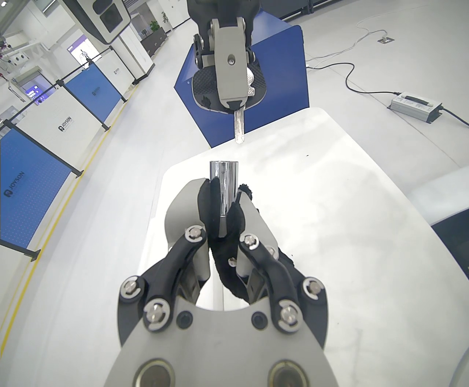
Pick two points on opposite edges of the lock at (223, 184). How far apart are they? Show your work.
Real size ≈ 3.7 cm
Edge pixels: (223, 217), (224, 161)
Apparent size = sqrt((224 - 223)^2 + (217 - 161)^2) = 56 px
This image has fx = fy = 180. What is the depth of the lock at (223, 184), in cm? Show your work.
Distance = focal length * real size / apparent size = 180 * 3.7 / 56 = 11.9 cm
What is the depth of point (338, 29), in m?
2.149
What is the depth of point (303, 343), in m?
0.053
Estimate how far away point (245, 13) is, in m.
0.111
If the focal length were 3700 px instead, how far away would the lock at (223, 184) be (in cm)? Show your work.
Distance = focal length * real size / apparent size = 3700 * 3.7 / 56 = 244.5 cm
